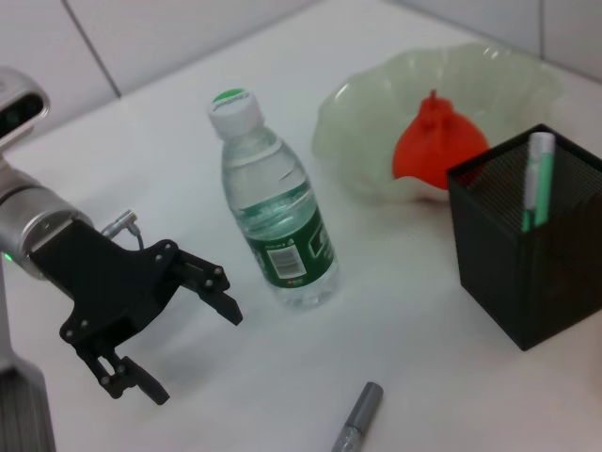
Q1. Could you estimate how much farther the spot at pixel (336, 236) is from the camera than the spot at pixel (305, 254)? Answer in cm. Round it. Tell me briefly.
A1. Something like 9cm.

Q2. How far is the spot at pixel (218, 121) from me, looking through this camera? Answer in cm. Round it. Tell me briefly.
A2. 35cm from the camera.

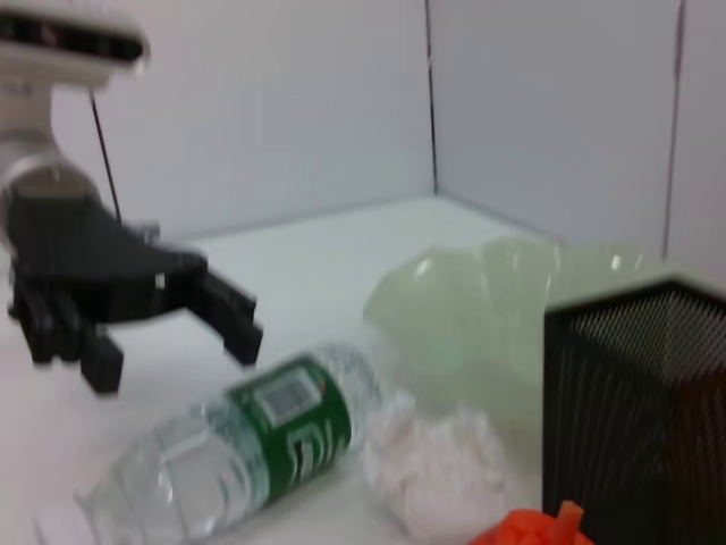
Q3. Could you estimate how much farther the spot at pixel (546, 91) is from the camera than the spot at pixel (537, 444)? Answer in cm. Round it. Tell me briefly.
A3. Something like 28cm.

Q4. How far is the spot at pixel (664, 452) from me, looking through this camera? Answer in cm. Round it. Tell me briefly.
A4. 24cm from the camera.

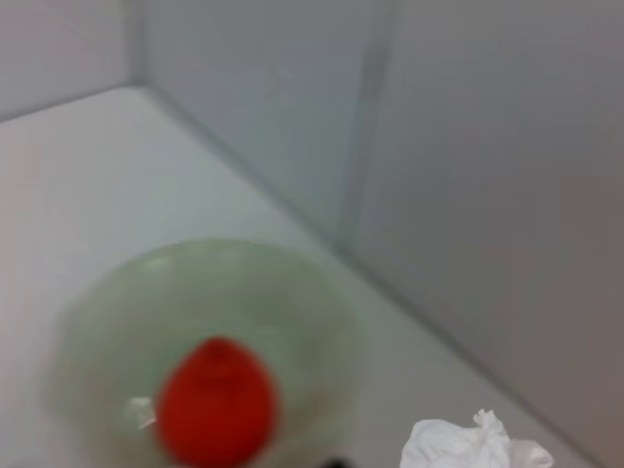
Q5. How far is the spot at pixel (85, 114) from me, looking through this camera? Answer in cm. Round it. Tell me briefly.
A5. 76cm from the camera.

